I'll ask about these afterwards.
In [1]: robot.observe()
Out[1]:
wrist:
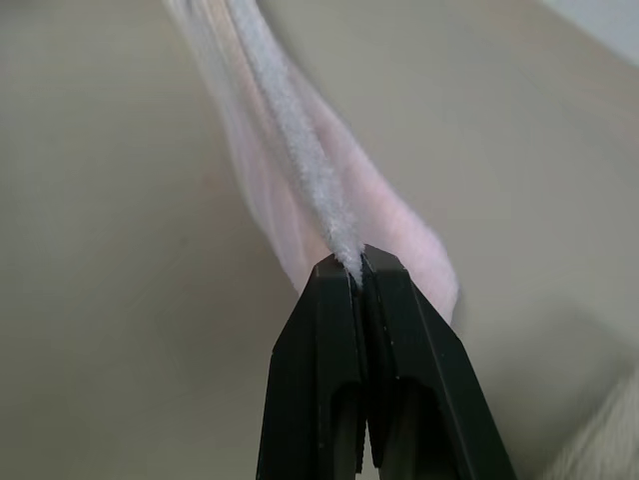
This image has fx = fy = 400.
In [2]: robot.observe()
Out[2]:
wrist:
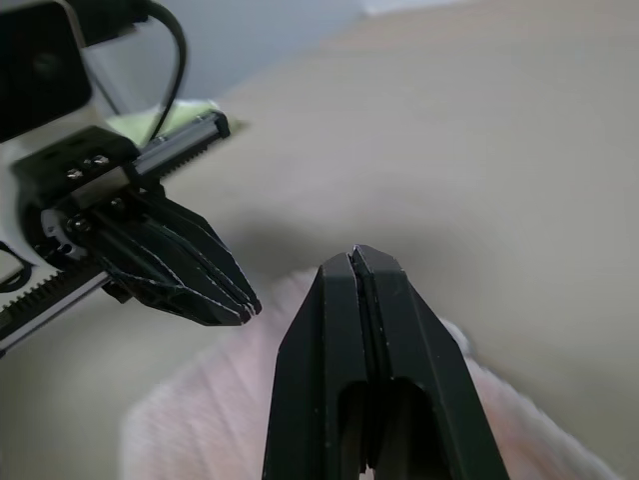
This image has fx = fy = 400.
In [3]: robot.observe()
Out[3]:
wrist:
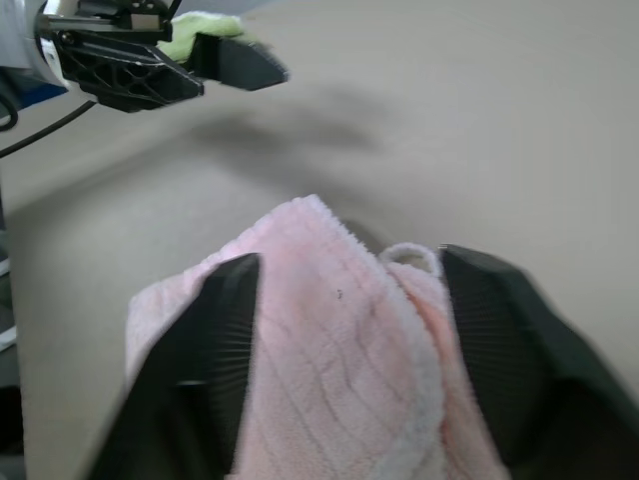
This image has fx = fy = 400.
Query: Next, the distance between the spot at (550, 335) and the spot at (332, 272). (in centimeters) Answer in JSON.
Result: {"answer_cm": 11.6}
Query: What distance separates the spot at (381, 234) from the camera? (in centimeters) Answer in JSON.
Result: {"answer_cm": 21.6}
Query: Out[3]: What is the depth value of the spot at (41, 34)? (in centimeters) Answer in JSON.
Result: {"answer_cm": 19.4}
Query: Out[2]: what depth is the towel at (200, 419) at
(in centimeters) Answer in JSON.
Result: {"answer_cm": 18.9}
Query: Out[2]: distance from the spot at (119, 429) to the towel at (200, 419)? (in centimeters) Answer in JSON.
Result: {"answer_cm": 4.9}
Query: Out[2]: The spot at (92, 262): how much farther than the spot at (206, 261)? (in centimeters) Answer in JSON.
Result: {"answer_cm": 3.6}
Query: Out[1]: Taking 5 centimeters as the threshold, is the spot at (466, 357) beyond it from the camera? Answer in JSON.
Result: {"answer": true}
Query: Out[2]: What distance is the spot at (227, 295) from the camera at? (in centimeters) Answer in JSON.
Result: {"answer_cm": 10.8}
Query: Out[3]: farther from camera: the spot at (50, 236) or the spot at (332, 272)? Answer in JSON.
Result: {"answer": "spot at (50, 236)"}
